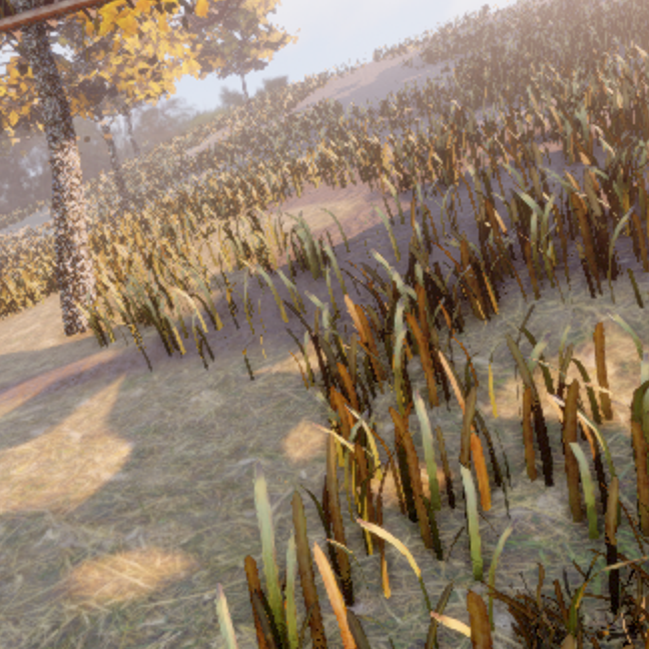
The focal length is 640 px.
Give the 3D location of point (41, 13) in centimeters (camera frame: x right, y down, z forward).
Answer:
(-547, -599, 1176)

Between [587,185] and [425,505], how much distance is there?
15.8ft

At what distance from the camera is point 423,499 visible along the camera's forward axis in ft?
13.8

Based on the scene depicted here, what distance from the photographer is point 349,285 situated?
34.7ft

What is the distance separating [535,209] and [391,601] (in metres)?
5.65

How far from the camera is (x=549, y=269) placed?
26.4 ft

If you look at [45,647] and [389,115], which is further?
[389,115]

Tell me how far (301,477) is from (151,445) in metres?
2.21

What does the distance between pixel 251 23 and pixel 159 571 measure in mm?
56105

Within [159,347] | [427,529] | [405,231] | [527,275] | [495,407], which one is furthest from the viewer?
[405,231]

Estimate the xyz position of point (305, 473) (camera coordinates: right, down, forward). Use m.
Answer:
(-0.21, 1.39, 5.94)

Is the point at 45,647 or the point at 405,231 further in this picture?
the point at 405,231

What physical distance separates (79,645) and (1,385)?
28.5 feet

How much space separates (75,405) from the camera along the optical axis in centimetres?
910

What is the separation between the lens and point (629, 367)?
6.45 meters

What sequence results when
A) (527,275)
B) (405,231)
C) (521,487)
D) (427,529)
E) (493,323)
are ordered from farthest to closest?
(405,231), (527,275), (493,323), (521,487), (427,529)

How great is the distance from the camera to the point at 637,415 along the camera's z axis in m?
4.72

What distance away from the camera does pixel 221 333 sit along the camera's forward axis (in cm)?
1056

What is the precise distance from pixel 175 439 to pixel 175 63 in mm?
31886

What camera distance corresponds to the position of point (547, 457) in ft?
16.6

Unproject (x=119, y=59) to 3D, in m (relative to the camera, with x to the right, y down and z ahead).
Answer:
(-10.47, -13.38, 31.48)

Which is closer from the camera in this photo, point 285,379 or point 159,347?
point 285,379

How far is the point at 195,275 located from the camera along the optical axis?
35.0 feet
